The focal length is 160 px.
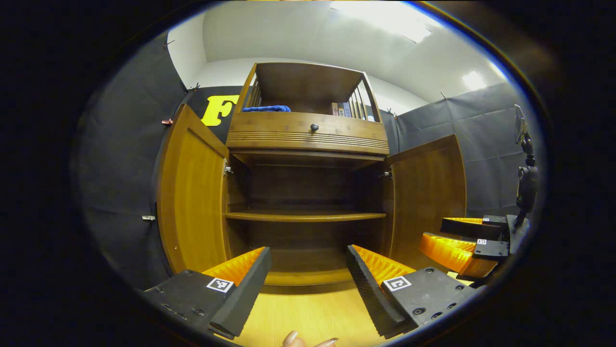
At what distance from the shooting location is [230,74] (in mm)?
1063

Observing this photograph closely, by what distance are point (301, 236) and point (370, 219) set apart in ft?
1.28

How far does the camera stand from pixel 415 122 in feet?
3.53

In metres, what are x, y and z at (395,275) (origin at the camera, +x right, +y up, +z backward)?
(0.058, -0.075, -0.068)

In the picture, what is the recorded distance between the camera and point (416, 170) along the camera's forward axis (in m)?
0.37

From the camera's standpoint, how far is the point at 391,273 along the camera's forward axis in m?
0.07

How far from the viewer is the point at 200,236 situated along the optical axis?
24.4 centimetres

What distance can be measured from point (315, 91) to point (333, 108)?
0.602ft

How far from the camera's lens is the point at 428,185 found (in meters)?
0.32

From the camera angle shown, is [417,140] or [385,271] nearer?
[385,271]

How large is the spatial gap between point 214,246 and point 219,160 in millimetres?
263

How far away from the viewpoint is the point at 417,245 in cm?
31.6

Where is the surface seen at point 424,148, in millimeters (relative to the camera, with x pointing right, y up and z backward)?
(338, 89, -341)

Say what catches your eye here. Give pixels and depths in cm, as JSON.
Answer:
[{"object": "blue cloth", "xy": [266, 109], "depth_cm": 53.1}, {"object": "bare shelf", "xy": [305, 217], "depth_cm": 46.0}, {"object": "wooden shoe cabinet", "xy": [308, 140], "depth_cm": 47.5}]

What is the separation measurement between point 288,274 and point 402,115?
1688mm

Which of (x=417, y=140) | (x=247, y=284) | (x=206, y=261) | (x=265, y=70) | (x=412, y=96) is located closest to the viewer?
(x=247, y=284)

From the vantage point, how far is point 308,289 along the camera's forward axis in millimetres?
425

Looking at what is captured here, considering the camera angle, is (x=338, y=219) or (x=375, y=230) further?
(x=375, y=230)
